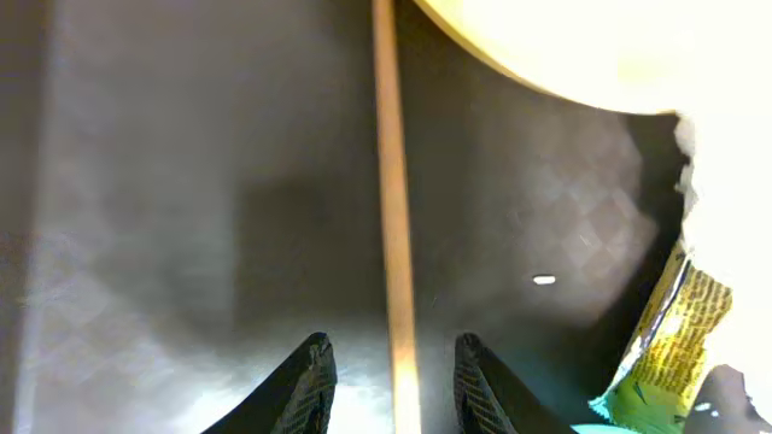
**Question:** How far would my fingertips travel in a straight line to get to the wooden chopstick at column 391, row 206 (cm)? Round it.
**Answer:** ~4 cm

